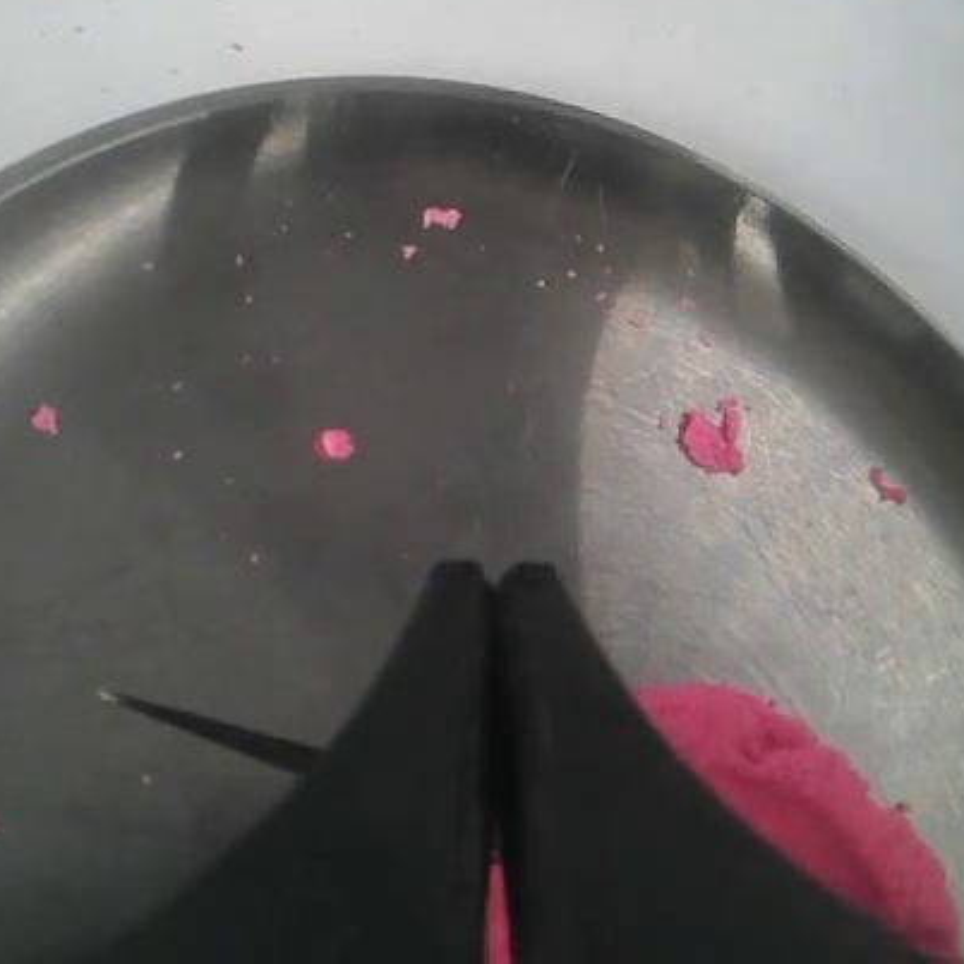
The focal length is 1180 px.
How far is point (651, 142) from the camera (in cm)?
23.2
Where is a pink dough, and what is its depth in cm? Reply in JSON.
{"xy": [763, 761], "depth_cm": 15.2}
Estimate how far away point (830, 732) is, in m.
0.202
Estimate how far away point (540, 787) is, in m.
0.078
